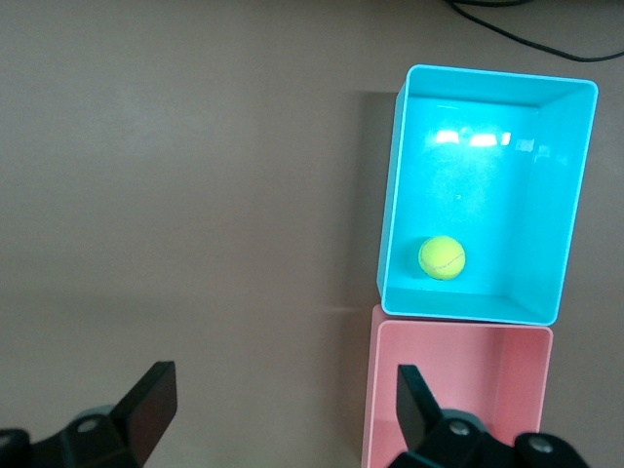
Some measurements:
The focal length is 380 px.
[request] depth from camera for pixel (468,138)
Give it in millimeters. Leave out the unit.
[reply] 576
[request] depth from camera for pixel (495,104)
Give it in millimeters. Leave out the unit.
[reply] 569
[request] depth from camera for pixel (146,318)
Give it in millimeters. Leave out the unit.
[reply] 607
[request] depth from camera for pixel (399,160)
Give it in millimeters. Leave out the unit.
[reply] 484
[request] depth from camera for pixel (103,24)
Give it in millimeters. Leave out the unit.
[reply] 546
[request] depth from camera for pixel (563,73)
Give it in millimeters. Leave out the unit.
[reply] 563
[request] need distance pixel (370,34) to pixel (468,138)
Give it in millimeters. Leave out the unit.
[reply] 214
